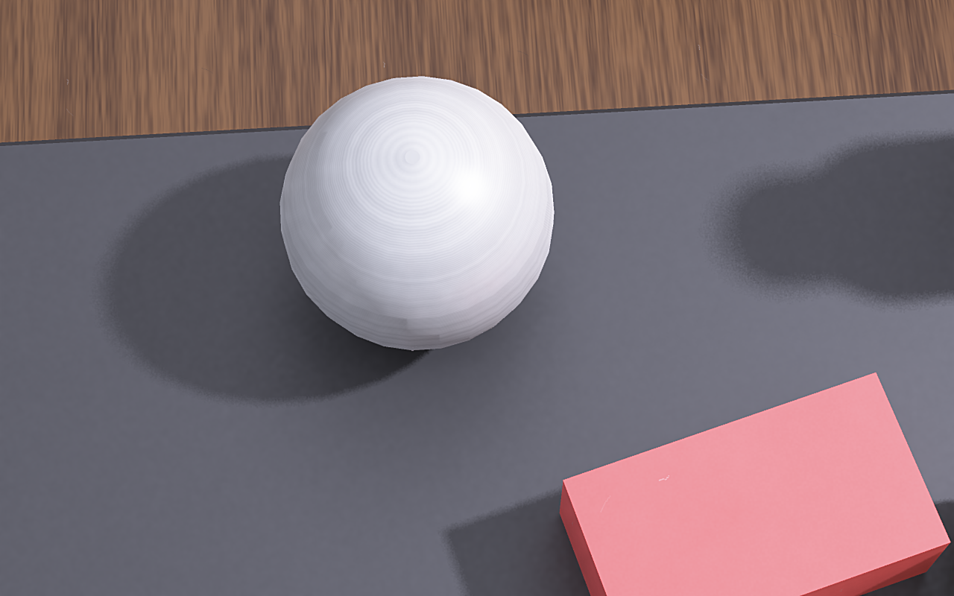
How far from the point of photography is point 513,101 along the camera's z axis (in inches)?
59.29

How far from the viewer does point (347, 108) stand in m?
0.51

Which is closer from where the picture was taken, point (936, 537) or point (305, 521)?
point (936, 537)

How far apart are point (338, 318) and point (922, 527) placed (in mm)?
146

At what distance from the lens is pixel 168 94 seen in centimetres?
151.0

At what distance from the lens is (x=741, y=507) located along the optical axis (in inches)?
19.77

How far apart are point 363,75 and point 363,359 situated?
983 millimetres

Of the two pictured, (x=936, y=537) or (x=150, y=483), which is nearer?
(x=936, y=537)

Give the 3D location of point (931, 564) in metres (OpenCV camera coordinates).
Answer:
(0.110, 0.064, 0.519)

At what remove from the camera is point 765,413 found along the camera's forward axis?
1.674 ft

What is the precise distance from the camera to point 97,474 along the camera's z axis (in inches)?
21.16

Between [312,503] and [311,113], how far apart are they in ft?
3.24

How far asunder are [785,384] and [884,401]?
0.04 meters

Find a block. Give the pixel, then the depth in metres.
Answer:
(762, 506), 0.502 metres

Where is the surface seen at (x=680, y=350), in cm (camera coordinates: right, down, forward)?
(5.2, 1.3, 54.8)

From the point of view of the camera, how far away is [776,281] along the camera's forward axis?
554 mm

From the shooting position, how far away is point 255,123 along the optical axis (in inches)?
59.11
